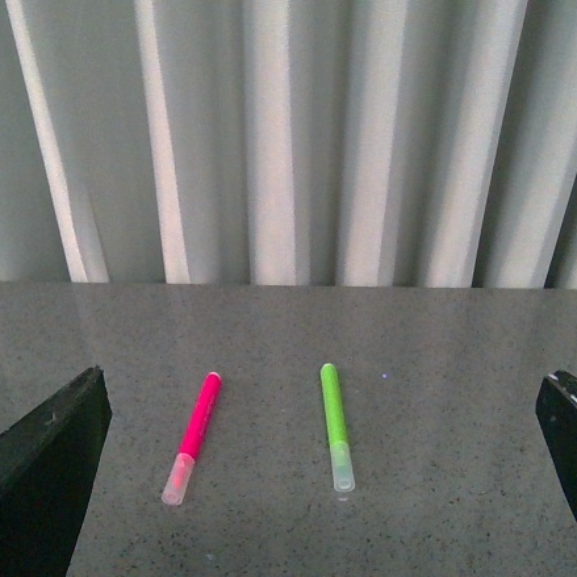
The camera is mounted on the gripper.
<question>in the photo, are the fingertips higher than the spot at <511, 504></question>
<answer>yes</answer>
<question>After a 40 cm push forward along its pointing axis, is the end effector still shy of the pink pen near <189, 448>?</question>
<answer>no</answer>
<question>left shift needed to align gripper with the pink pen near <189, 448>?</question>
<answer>yes</answer>
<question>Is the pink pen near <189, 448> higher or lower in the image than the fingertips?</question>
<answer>lower</answer>
